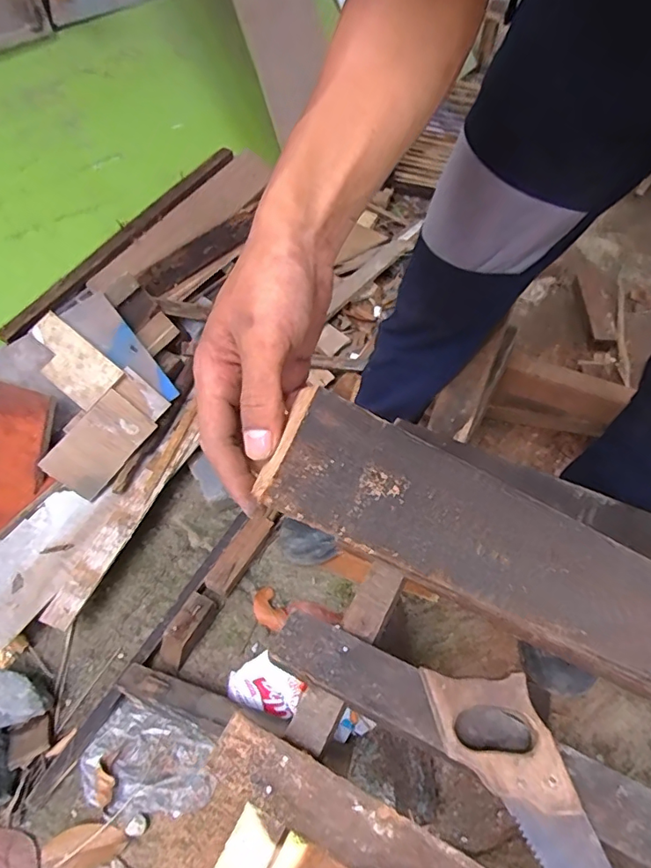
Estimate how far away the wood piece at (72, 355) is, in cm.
93.9
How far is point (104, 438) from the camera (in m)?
0.929
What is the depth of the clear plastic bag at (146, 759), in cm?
74.6
